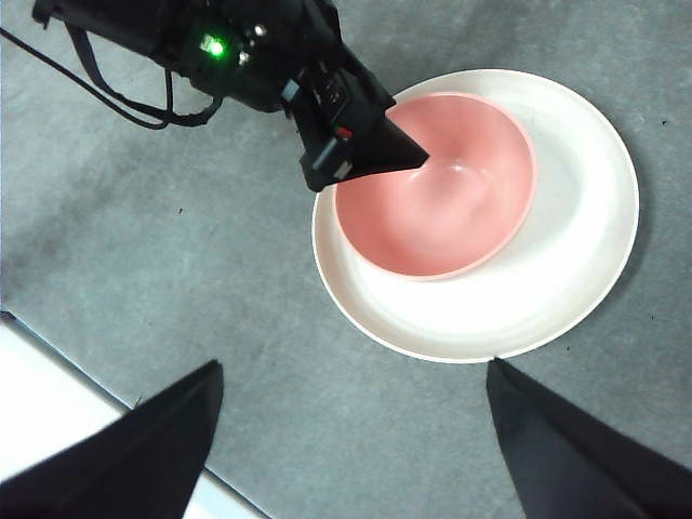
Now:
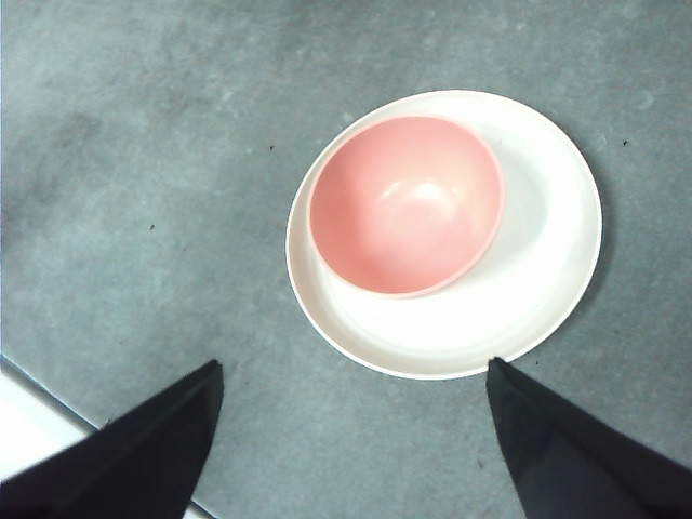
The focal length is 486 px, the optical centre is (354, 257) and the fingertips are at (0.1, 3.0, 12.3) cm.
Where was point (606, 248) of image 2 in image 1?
[643, 231]
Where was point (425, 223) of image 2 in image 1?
[454, 205]
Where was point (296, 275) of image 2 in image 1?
[322, 257]
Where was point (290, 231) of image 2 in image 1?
[316, 214]
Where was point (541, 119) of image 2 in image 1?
[576, 98]
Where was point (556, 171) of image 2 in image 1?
[591, 152]
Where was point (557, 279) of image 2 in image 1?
[591, 263]
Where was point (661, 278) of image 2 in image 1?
out of view
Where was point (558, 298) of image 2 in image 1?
[592, 282]
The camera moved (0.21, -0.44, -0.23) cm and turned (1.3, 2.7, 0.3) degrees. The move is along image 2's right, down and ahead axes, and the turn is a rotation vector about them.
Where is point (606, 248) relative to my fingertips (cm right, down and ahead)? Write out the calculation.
Same point in image 1: (643, 231)
Lens distortion: small
Without the rotation = (643, 231) rotated by (-1.3, -2.7, -0.3) degrees = (612, 241)
Disparity in y = 241 - 248 = -7 px, too small to triangulate
Depth by eye: about 30.3 cm
Right of the camera = (x - centre x) * depth / focal length = (606 - 354) * 30.3 / 486 = 15.7 cm
Down from the camera = (y - centre y) * depth / focal length = (248 - 257) * 30.3 / 486 = -0.6 cm
From the fingertips = (right, down, depth) - fingertips = (15.7, -0.6, 30.3) - (0.1, 3.0, 12.3) = (15.6, -3.6, 18.0) cm
Between the fingers? no
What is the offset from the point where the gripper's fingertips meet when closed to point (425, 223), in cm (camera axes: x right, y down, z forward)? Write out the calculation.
Same point in image 1: (454, 205)
Lens distortion: small
Without the rotation = (454, 205) rotated by (-1.3, -2.7, -0.3) degrees = (430, 216)
Disparity in y = 216 - 223 = -7 px, too small to triangulate
Depth by eye: about 34.5 cm
Right of the camera = (x - centre x) * depth / focal length = (425 - 354) * 34.5 / 486 = 5.0 cm
Down from the camera = (y - centre y) * depth / focal length = (223 - 257) * 34.5 / 486 = -2.4 cm
From the fingertips = (right, down, depth) - fingertips = (5.0, -2.4, 34.5) - (0.1, 3.0, 12.3) = (4.9, -5.4, 22.2) cm
Between the fingers? no
